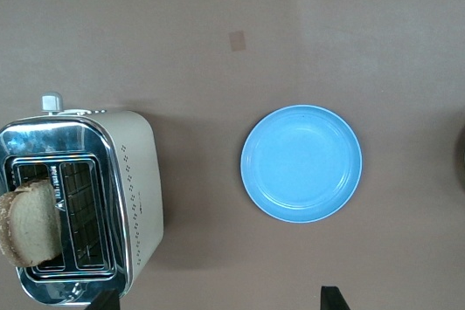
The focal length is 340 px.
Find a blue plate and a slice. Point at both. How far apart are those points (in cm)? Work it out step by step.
Blue plate: pixel (302, 154), depth: about 56.9 cm
Slice: pixel (26, 214), depth: about 39.3 cm
Gap in the image plane: about 36.1 cm
Depth gap = 56.9 - 39.3 = 17.6 cm
Straight-line distance = sqrt(gap in the image plane^2 + depth gap^2) = sqrt(36.1^2 + 17.6^2) = 40.2 cm
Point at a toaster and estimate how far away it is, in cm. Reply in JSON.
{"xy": [96, 157], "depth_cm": 39.9}
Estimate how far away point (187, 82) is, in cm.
55.8
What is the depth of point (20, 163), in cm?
40.4
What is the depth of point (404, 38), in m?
0.537
